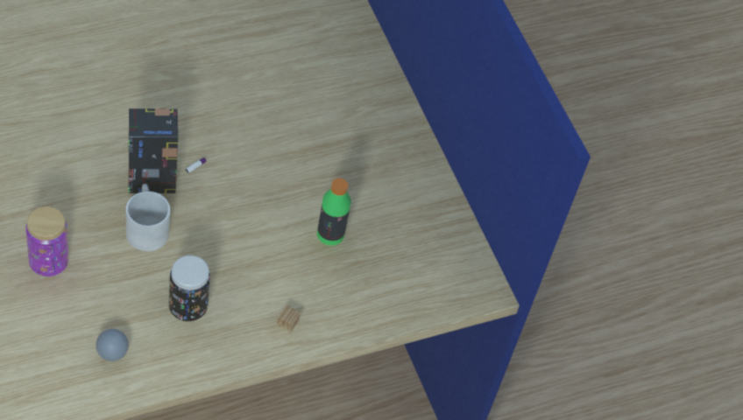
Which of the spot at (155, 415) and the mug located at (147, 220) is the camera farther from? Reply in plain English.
That would be the spot at (155, 415).
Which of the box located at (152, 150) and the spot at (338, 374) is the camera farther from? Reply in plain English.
That would be the spot at (338, 374).
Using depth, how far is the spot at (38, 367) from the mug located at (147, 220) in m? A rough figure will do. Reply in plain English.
Best guess: 0.4m.
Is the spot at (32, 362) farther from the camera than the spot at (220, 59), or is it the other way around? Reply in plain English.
the spot at (220, 59)
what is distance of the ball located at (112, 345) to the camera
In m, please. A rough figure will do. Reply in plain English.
It's 2.7m away.
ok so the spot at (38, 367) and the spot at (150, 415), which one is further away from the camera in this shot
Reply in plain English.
The spot at (150, 415), it's more distant.
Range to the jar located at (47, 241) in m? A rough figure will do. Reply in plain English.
About 2.7m.
